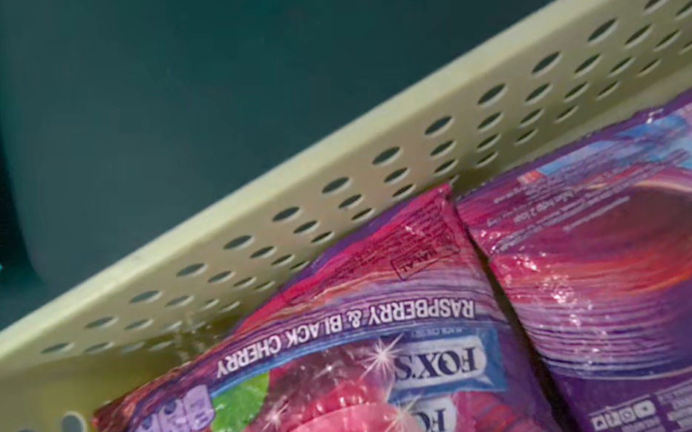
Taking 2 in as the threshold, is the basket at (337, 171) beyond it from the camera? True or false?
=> True
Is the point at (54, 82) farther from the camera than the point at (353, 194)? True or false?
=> True
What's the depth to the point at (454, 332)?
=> ~5.4 in
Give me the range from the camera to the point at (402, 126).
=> ~4.8 in
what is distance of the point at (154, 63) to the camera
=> ~9.5 in
